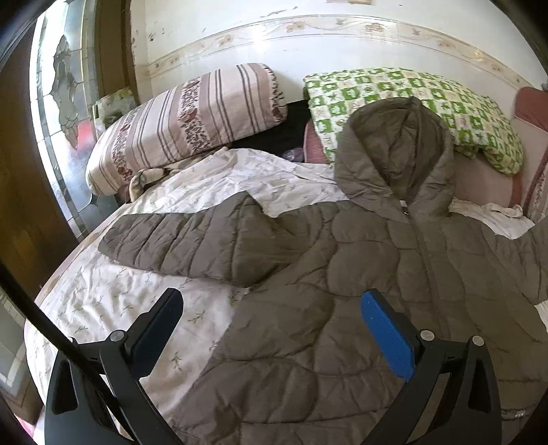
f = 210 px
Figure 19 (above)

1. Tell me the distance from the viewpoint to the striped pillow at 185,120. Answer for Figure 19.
50.5 centimetres
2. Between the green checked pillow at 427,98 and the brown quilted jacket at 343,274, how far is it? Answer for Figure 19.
46.9 centimetres
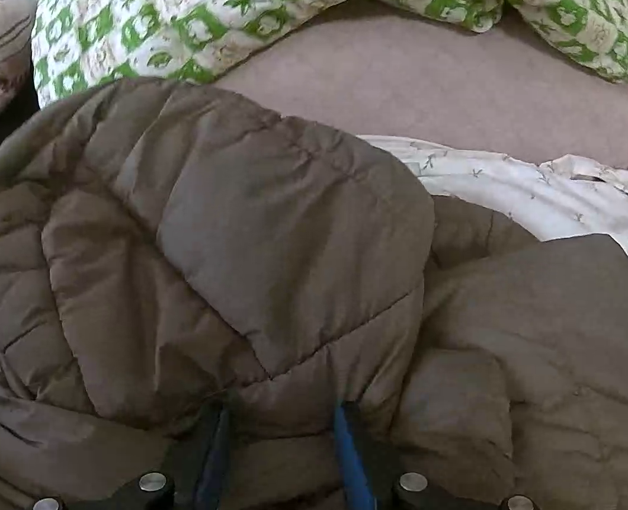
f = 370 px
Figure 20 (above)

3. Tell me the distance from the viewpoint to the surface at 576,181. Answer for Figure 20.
30.5 centimetres
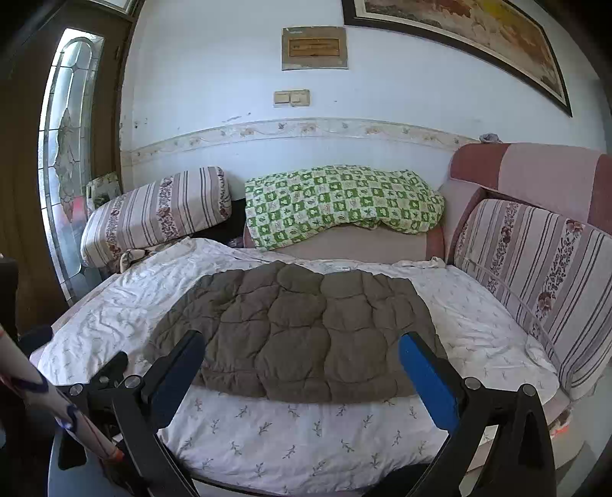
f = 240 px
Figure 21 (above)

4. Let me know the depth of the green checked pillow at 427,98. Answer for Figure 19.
32.6 centimetres
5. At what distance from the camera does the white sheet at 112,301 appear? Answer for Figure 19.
24.9 centimetres
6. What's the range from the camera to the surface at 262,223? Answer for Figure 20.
11.7 centimetres
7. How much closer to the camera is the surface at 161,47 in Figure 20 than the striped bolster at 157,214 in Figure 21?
54.0 centimetres
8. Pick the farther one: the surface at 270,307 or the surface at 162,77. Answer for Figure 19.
The surface at 162,77
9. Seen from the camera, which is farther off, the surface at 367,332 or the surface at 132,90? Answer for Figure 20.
The surface at 132,90
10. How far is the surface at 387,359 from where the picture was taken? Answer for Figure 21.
33.0 centimetres
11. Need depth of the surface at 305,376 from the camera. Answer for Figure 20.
10.5 centimetres
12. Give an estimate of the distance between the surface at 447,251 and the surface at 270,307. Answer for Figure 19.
30.0 centimetres
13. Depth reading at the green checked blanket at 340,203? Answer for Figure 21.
76.2 centimetres
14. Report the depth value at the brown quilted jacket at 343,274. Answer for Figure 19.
25.0 centimetres
